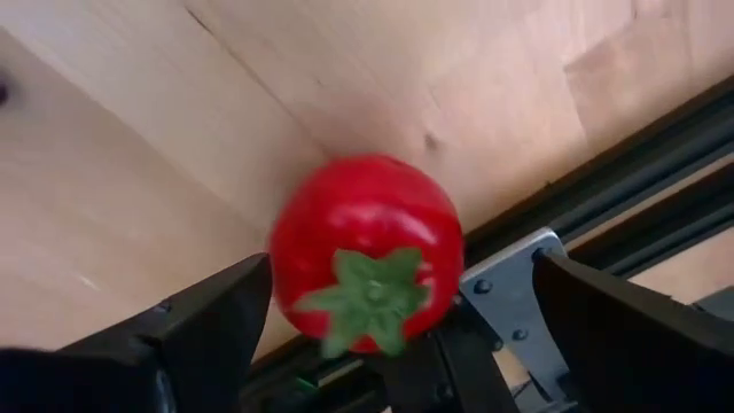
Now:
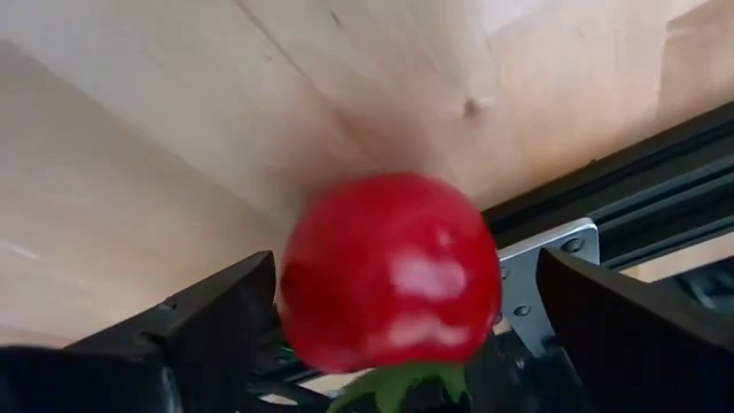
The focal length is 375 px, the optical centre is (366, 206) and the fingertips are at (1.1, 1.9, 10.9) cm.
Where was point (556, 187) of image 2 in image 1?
[523, 207]
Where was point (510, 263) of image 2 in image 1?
[489, 276]
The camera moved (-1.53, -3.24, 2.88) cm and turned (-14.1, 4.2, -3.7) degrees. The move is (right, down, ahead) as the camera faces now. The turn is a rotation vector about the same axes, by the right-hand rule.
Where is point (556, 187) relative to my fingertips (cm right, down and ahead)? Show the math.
Same point in image 1: (523, 207)
Lens distortion: small
Without the rotation = (523, 207) rotated by (14.1, -4.2, 3.7) degrees = (498, 124)
Shift in y = 124 - 187 = -63 px
Pixels from centre = 124 - 206 = -82 px
Depth = (focal length · move down - pixels from centre · move ahead) / shift = (375 · (-3.24) - (-82) · 2.88) / (-63) = (-1215 - (-236.16)) / (-63) = -978.84 / (-63) = 15.5 cm
Right of the camera = (x - centre x) · depth / focal length = (556 - 366) · 15.5 / 375 = 7.9 cm
Down from the camera = (y - centre y) · depth / focal length = (187 - 206) · 15.5 / 375 = -0.8 cm
Offset = (right, down, depth) - fingertips = (7.9, -0.8, 15.5) - (1.1, 1.9, 10.9) = (6.8, -2.7, 4.6) cm
Is that point where the fingertips would close? no
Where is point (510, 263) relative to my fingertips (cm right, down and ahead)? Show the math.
Same point in image 1: (489, 276)
Lens distortion: small
Without the rotation = (489, 276) rotated by (14.1, -4.2, 3.7) degrees = (456, 189)
Shift in y = 189 - 263 = -74 px
Pixels from centre = 189 - 206 = -17 px
Depth = (focal length · move down - pixels from centre · move ahead) / shift = (375 · (-3.24) - (-17) · 2.88) / (-74) = (-1215 - (-48.96)) / (-74) = -1166.04 / (-74) = 15.8 cm
Right of the camera = (x - centre x) · depth / focal length = (510 - 366) · 15.8 / 375 = 6.1 cm
Down from the camera = (y - centre y) · depth / focal length = (263 - 206) · 15.8 / 375 = 2.4 cm
Offset = (right, down, depth) - fingertips = (6.1, 2.4, 15.8) - (1.1, 1.9, 10.9) = (5.0, 0.5, 4.9) cm
Is that point where the fingertips would close? no
